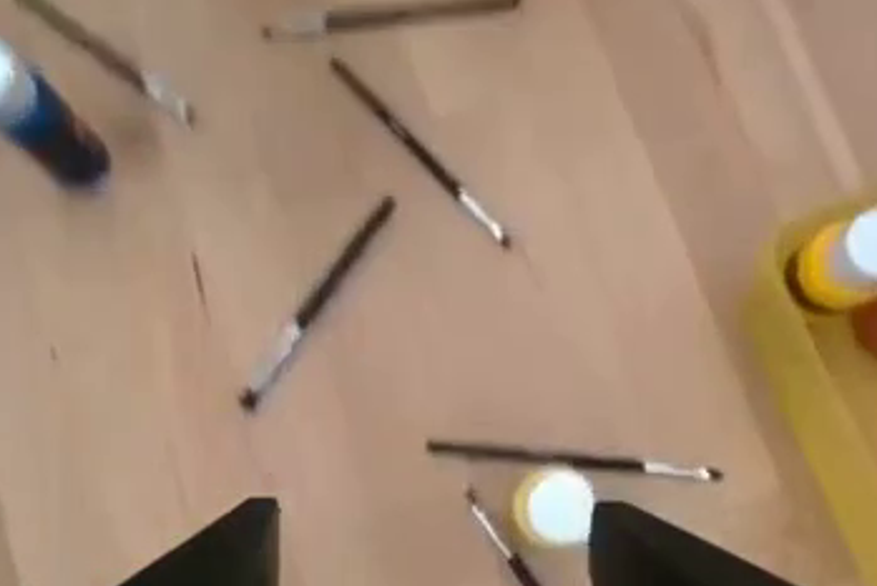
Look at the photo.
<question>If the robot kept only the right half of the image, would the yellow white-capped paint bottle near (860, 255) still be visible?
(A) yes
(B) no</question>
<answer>A</answer>
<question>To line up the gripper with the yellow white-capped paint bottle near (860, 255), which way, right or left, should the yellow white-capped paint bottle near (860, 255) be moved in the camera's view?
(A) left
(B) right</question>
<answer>A</answer>
